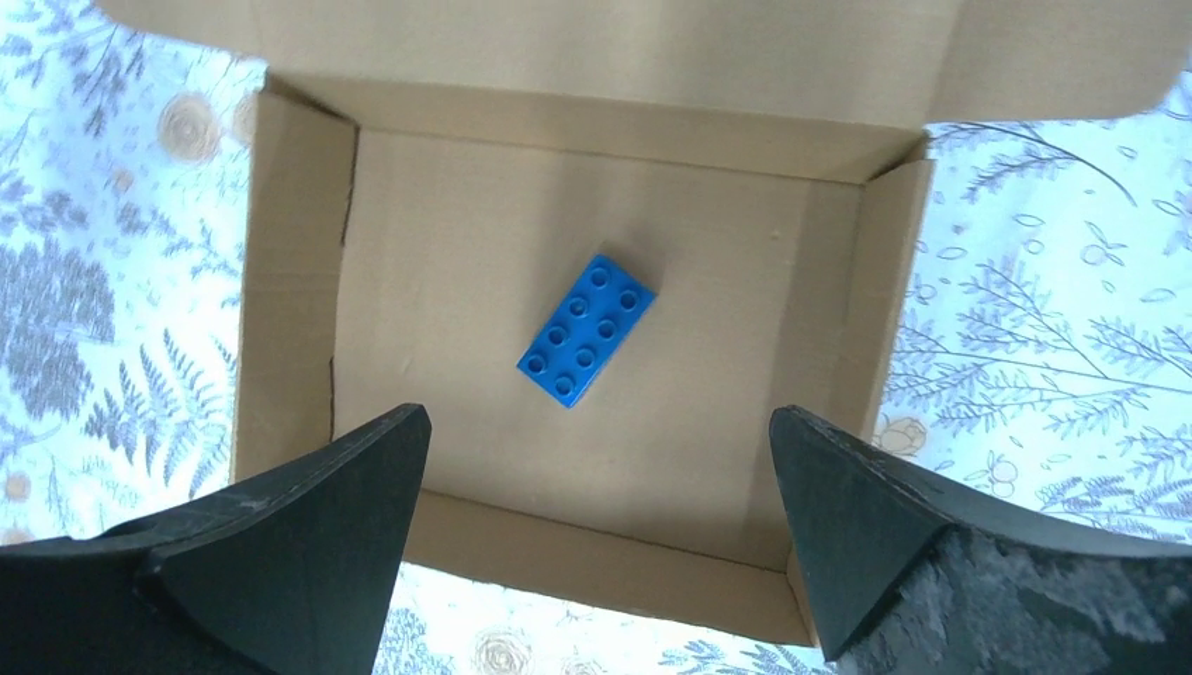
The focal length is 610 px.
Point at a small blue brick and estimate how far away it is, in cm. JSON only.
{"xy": [606, 303], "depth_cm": 26.8}
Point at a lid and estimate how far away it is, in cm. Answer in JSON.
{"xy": [904, 63], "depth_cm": 19.3}
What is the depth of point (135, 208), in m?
0.334
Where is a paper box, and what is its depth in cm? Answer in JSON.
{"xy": [498, 139], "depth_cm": 28.4}
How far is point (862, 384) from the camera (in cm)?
22.4
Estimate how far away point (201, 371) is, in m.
0.336
